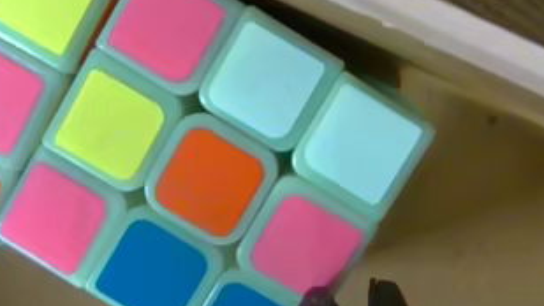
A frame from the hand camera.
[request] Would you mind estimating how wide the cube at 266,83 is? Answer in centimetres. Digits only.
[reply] 1.8
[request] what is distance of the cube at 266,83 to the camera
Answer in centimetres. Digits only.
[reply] 9.6
